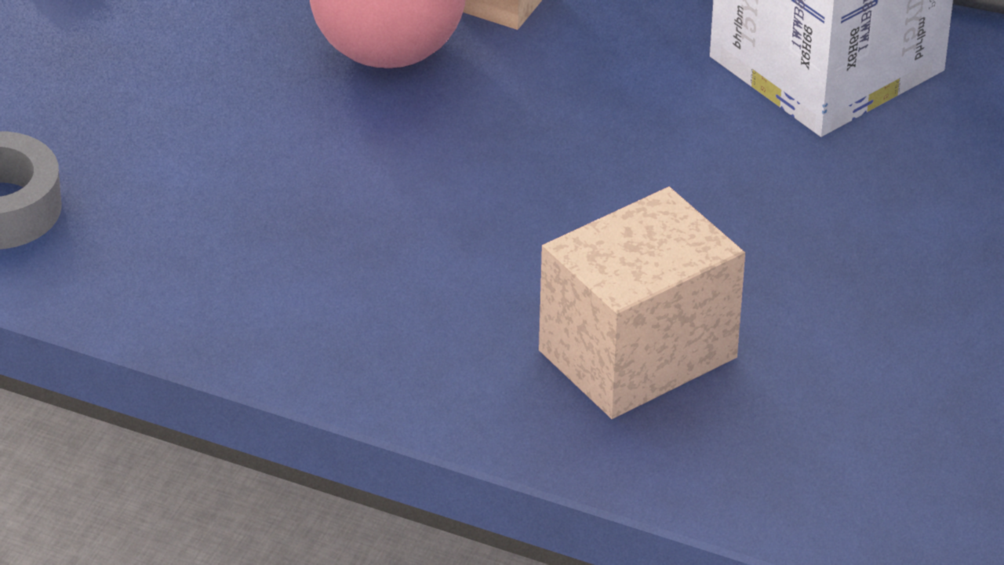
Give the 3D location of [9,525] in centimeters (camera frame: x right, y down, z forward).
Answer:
(-33.5, 16.5, 252.6)

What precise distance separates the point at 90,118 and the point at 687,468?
0.318 metres

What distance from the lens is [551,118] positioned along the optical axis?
1.563m

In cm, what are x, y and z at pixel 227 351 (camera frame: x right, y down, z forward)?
(-10.7, 2.7, 145.2)

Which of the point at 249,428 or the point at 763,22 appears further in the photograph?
the point at 763,22

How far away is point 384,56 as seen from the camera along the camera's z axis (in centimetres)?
155.8

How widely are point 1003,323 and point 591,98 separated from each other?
0.212 meters

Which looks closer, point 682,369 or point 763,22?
point 682,369

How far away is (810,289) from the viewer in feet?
4.869

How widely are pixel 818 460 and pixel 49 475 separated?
1.231m

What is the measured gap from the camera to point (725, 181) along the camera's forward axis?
1534mm

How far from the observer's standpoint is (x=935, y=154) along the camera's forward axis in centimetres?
154.9

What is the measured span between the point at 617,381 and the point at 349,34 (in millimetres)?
225

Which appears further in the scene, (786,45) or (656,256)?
(786,45)

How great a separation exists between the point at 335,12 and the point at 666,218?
200 mm

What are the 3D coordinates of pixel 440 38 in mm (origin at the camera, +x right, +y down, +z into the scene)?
(-26, -103, 1562)

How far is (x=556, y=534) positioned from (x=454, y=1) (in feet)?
0.868

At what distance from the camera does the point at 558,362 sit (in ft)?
4.740

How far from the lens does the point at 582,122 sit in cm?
156.2

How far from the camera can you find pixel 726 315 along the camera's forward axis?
4.700 ft

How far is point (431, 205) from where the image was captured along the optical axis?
151.9 cm
